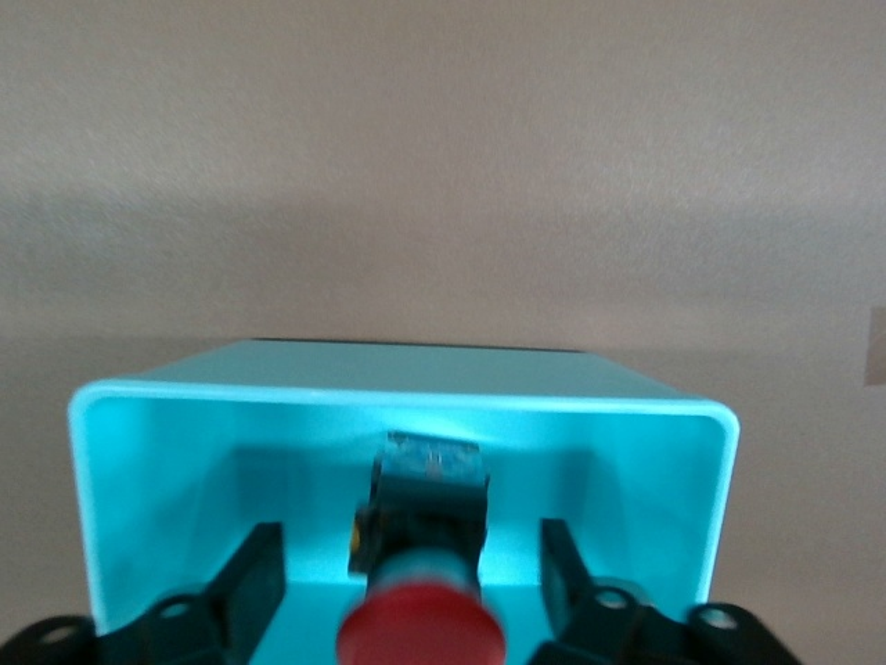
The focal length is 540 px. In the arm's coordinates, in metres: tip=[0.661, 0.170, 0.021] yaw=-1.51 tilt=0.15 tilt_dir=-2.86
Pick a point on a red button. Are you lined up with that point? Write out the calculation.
Red button: pixel (420, 633)
Where the gripper would land: (415, 491)
Offset right in the picture ~ 0.003 m
Offset up in the picture ~ 0.020 m (as if seen from straight overhead; perspective puts the point's pixel below the landing spot)
Picture right, in the arm's axes = (cos(yaw), sin(yaw)) = (cos(-1.51), sin(-1.51)) = (0.061, -0.998)
Picture up, in the arm's axes = (-sin(yaw), cos(yaw)) = (0.998, 0.061)
Move = offset right * picture right + offset up * picture up = 0.003 * (0.061, -0.998) + 0.020 * (0.998, 0.061) = (0.020, -0.002) m
Goal = tip + move = (0.661, 0.170) + (0.020, -0.002) = (0.681, 0.168) m
Length of the move = sqrt(0.020**2 + (-0.002)**2) = 0.02010 m
Lined up (within 0.02 m)? 0.02010 >= 0.02, so no
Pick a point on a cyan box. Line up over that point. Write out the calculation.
Cyan box: pixel (137, 471)
Where the gripper would land: (415, 491)
Offset right in the picture ~ -0.066 m
Offset up in the picture ~ 0.038 m
Picture right, in the arm's axes = (cos(yaw), sin(yaw)) = (cos(-1.51), sin(-1.51)) = (0.061, -0.998)
Picture up, in the arm's axes = (-sin(yaw), cos(yaw)) = (0.998, 0.061)
Move = offset right * picture right + offset up * picture up = -0.066 * (0.061, -0.998) + 0.038 * (0.998, 0.061) = (0.034, 0.068) m
Goal = tip + move = (0.661, 0.170) + (0.034, 0.068) = (0.695, 0.238) m
Length of the move = sqrt(0.034**2 + 0.068**2) = 0.076 m
Already lined up (within 0.02 m)? 0.076 >= 0.02, so no
